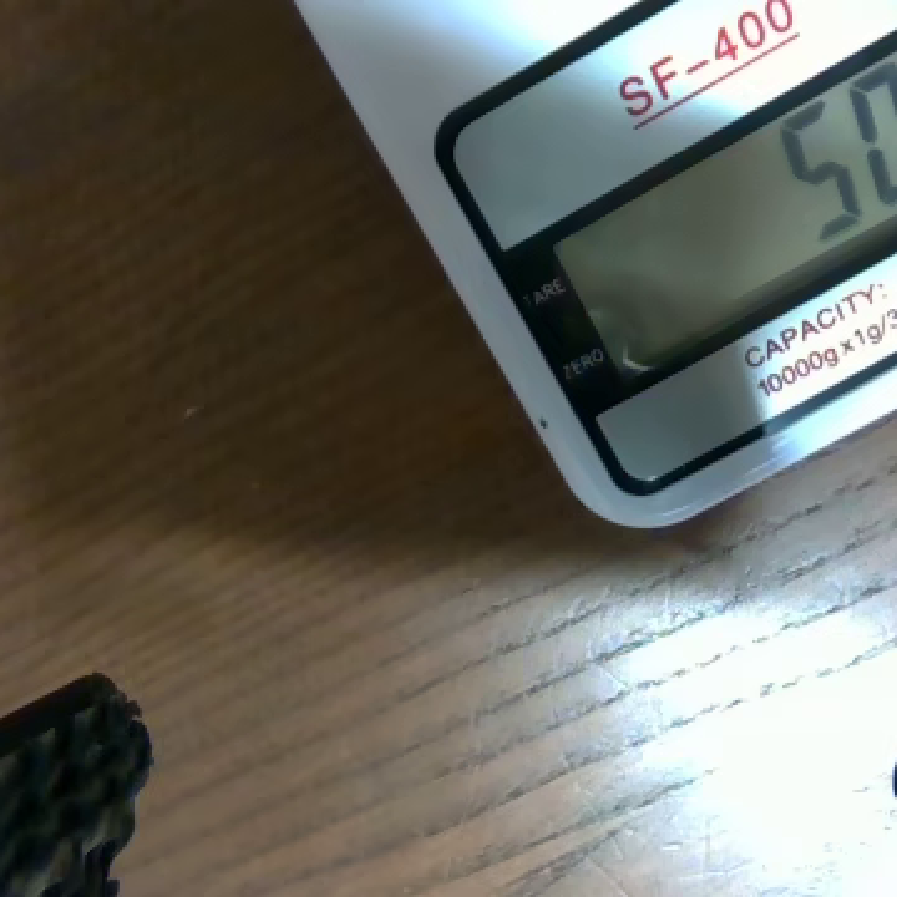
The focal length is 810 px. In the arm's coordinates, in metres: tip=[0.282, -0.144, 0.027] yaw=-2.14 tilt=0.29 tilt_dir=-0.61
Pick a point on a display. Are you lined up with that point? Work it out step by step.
Display: at (798, 215)
Going straight down, the gripper lands at: (516, 615)
Offset right in the image: about 0.036 m
Offset up in the image: about 0.062 m
Image right, in the arm's axes = (cos(yaw), sin(yaw)) = (cos(-2.14), sin(-2.14)) = (-0.539, -0.842)
Image up, in the arm's axes = (-sin(yaw), cos(yaw)) = (0.842, -0.539)
Move = offset right * image right + offset up * image up = 0.036 * (-0.539, -0.842) + 0.062 * (0.842, -0.539) = (0.033, -0.064) m
New position = tip + move = (0.282, -0.144) + (0.033, -0.064) = (0.315, -0.208) m
Distance to move = sqrt(0.033^2 + (-0.064)^2) = 0.072 m
Lined up (within 0.02 m)? 0.072 >= 0.02, so no
